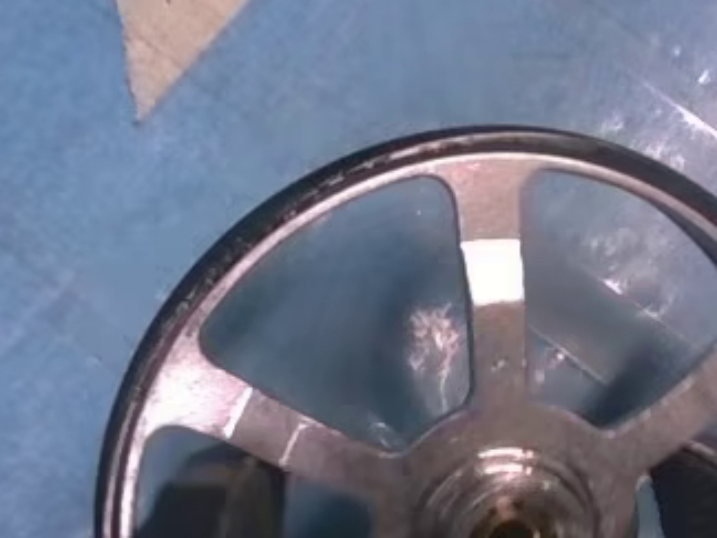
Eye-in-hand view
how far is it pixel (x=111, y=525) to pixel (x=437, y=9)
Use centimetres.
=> 8.9 cm
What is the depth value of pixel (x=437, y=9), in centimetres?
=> 13.7 cm
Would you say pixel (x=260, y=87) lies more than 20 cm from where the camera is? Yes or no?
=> no
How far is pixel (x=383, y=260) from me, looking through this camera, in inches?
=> 5.0 in
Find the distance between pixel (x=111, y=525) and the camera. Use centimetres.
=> 9.4 cm
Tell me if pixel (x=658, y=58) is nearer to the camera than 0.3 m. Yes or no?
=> yes
